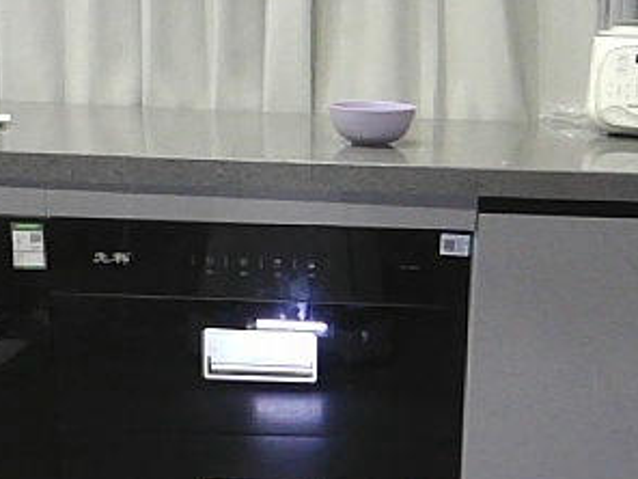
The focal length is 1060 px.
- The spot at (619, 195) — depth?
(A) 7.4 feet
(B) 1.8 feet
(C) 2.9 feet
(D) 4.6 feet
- (D) 4.6 feet
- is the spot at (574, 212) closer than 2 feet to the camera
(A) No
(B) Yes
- (A) No
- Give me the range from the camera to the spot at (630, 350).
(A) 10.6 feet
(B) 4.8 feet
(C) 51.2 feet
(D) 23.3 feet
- (B) 4.8 feet
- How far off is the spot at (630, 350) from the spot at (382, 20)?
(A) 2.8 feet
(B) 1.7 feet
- (A) 2.8 feet
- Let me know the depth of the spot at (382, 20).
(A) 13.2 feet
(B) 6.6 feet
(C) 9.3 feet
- (B) 6.6 feet
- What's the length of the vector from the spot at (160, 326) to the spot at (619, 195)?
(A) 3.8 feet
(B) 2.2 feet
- (B) 2.2 feet
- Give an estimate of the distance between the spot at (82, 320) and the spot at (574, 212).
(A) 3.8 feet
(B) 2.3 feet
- (B) 2.3 feet
